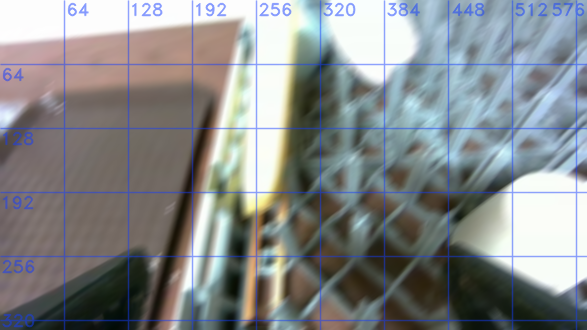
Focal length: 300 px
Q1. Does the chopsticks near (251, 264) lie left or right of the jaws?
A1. Left

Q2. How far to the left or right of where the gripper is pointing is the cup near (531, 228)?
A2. Right 138 millimeters

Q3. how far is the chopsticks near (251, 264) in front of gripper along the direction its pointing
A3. 131 millimeters

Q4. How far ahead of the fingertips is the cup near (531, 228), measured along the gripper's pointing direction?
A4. 68 millimeters

